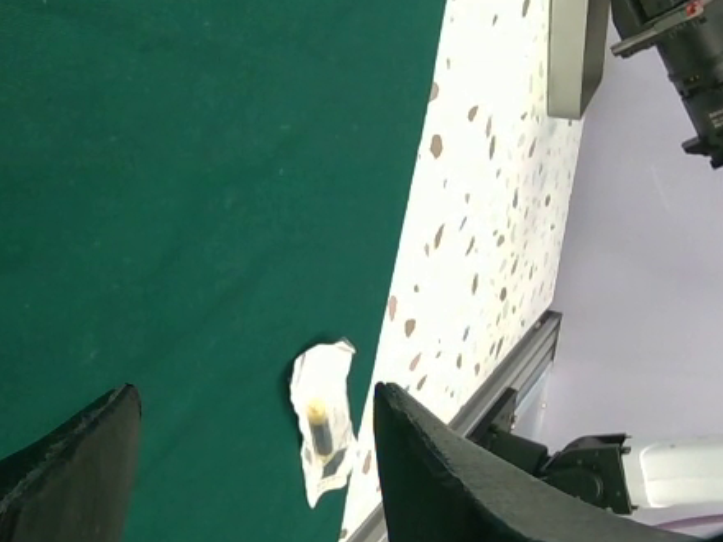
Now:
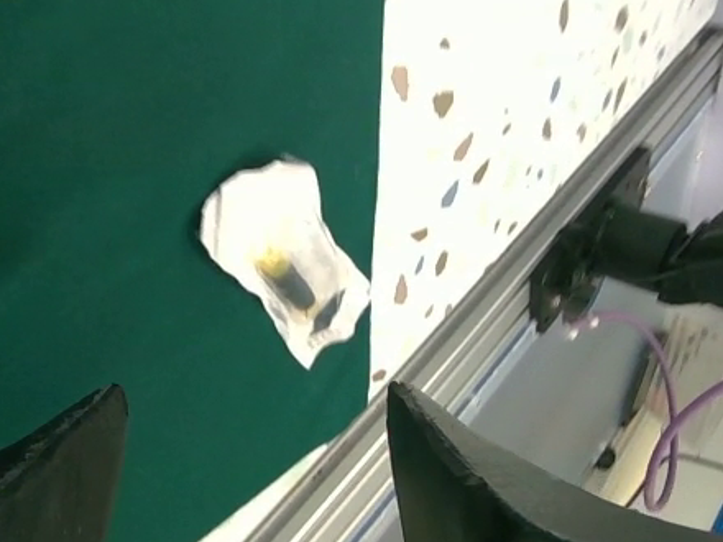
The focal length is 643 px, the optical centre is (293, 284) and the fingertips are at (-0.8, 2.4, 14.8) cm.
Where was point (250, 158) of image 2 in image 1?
[322, 337]
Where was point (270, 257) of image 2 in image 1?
[318, 407]
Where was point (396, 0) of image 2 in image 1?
[401, 257]
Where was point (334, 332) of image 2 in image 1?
[335, 480]
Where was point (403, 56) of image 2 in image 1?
[396, 291]
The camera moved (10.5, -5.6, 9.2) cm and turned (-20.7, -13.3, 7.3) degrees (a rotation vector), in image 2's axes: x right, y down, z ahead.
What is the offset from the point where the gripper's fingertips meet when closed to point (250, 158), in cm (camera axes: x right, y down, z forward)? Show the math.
Match in image 1: (322, 337)
Lens distortion: small
Corrected for the turn = (322, 337) rotated by (20.7, 13.3, -7.3) degrees = (473, 82)
Parallax in x = 473 - 250 = 223 px
Pixels from centre = 473 - 293 = 180 px
Depth = (focal length * move right - pixels from centre * move ahead) / parallax = (643 * 10.5 - 180 * 9.2) / 223 = (6751.5 - 1656) / 223 = 5095.5 / 223 = 22.8 cm
Right of the camera = (x - centre x) * depth / focal length = (250 - 293) * 22.8 / 643 = -1.5 cm
Down from the camera = (y - centre y) * depth / focal length = (158 - 284) * 22.8 / 643 = -4.5 cm
Offset = (right, down, depth) - fingertips = (-1.5, -4.5, 22.8) - (-0.8, 2.4, 14.8) = (-0.7, -6.9, 8.0) cm
Is that point where the fingertips would close? no
